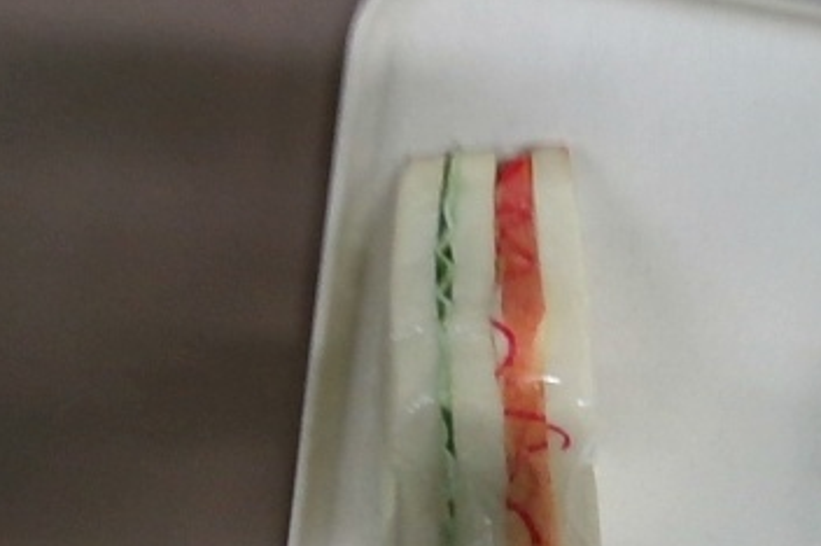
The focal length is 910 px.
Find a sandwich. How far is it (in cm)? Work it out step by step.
Position in the image: (486, 444)
Edges: (383, 463), (590, 457)
Span in the image = sqrt((590 - 383)^2 + (463 - 457)^2) = 207 px
Actual span ≈ 4.8 cm
Depth = focal length * actual span / span in the image = 910 * 4.8 / 207 = 21.1 cm
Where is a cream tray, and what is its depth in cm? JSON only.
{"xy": [749, 211], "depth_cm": 27.2}
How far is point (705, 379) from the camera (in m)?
0.284
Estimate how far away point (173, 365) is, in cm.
27.4
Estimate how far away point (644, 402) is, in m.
0.284
